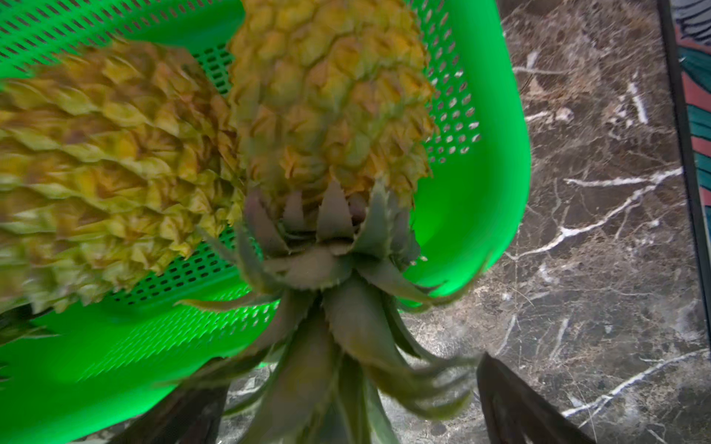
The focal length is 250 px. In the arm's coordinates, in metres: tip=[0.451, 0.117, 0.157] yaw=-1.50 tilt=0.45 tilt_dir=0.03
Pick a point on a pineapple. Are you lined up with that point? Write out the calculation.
Pineapple: pixel (330, 107)
Spot straight below the gripper: (350, 283)
Gap right in the picture ≈ -0.008 m
Gap up in the picture ≈ 0.094 m
Picture right, in the arm's axes = (cos(yaw), sin(yaw)) = (cos(-1.50), sin(-1.50)) = (0.071, -0.997)
Picture up, in the arm's axes = (-sin(yaw), cos(yaw)) = (0.997, 0.071)
Move = gap right × picture right + gap up × picture up = -0.008 × (0.071, -0.997) + 0.094 × (0.997, 0.071) = (0.093, 0.015) m
Target = tip + move = (0.451, 0.117) + (0.093, 0.015) = (0.544, 0.132) m
Distance to move = √(0.093² + 0.015²) = 0.094 m
Lined up (within 0.02 m)? 0.094 ≥ 0.02, so no
